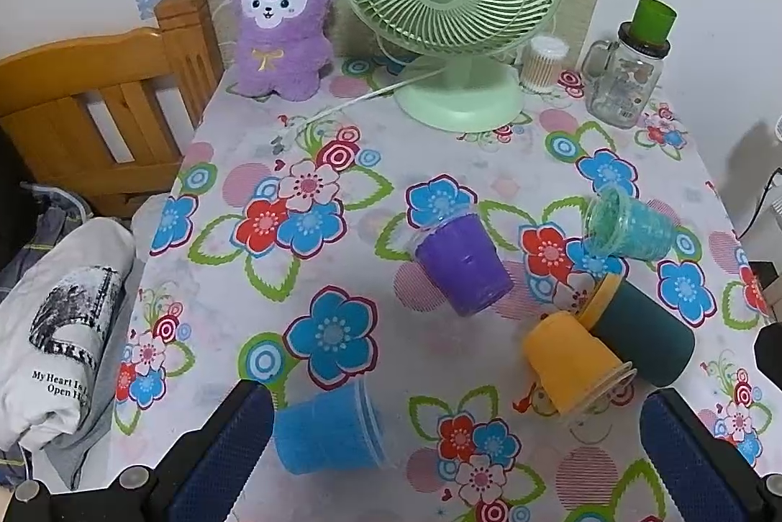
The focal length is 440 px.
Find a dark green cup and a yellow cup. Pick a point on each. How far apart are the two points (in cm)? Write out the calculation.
Dark green cup: pixel (644, 335), depth ≈ 35.6 cm
Yellow cup: pixel (576, 364), depth ≈ 32.7 cm
Difference in the image plane ≈ 7.2 cm
Depth difference = 35.6 - 32.7 = 2.9 cm
Distance = √(difference in the image plane² + depth difference²) = √(7.2² + 2.9²) = 7.8 cm
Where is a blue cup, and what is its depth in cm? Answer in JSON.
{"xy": [327, 435], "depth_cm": 28.0}
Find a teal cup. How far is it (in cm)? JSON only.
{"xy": [629, 225], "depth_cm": 40.9}
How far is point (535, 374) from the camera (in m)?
0.383
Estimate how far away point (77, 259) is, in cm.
49.8
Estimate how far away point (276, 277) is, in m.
0.407
